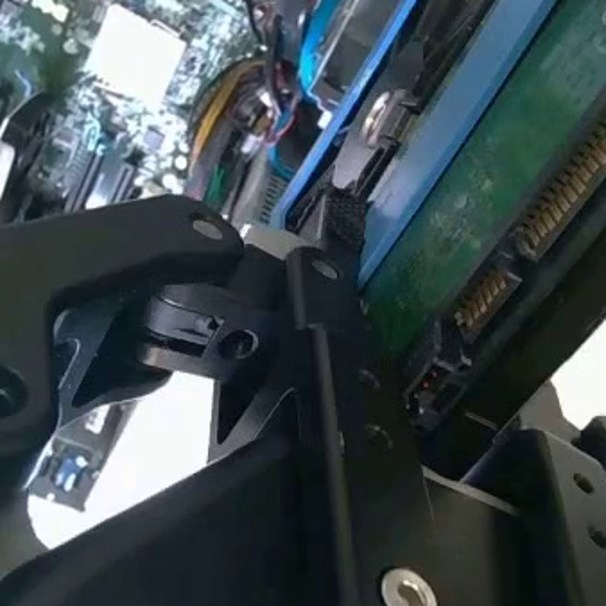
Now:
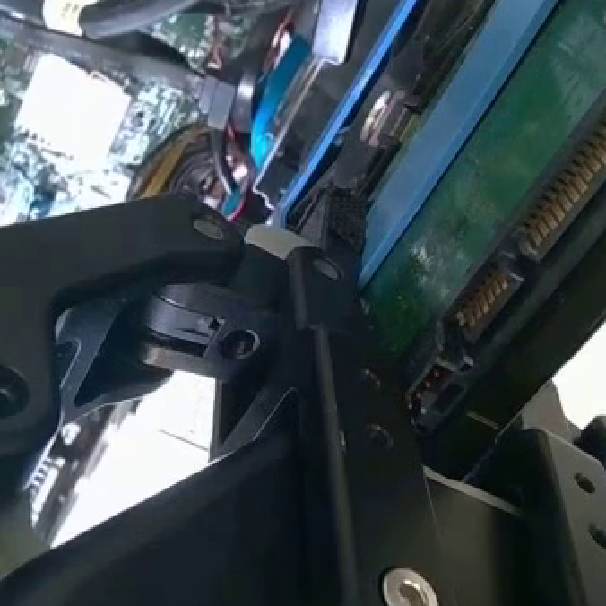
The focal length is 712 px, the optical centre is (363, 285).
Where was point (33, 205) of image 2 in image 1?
[98, 142]
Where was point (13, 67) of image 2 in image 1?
[83, 18]
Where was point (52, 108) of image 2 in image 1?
[117, 54]
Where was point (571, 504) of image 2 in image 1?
on the gripper
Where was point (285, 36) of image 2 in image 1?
out of view
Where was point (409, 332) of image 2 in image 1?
on the gripper
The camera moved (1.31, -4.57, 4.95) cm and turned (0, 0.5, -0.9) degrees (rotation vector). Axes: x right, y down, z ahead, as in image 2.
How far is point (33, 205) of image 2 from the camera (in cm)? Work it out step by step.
In image 1: (98, 142)
Lens distortion: small
Without the rotation = (98, 142) rotated by (0, -0.5, 0.9) degrees = (93, 137)
Disparity in y = 137 − 205 = -68 px
Pixels from centre = 137 − 285 = -148 px
Depth = (focal length × move down − pixels from centre × move ahead) ÷ disparity = (712 × (-4.57) − (-148) × 4.95) ÷ (-68) = (-3253.84 − (-732.6)) ÷ (-68) = -2521.24 ÷ (-68) = 37.1 cm
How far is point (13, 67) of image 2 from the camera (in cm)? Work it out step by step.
In image 1: (83, 18)
Lens distortion: small
Without the rotation = (83, 18) rotated by (0, -0.5, 0.9) degrees = (80, 13)
Disparity in x = 80 − 13 = 67 px
Pixels from centre = 80 − 363 = -283 px
Depth = (focal length × move right − pixels from centre × move ahead) ÷ disparity = (712 × 1.31 − (-283) × 4.95) ÷ 67 = (932.72 − (-1400.85)) ÷ 67 = 2333.57 ÷ 67 = 34.8 cm
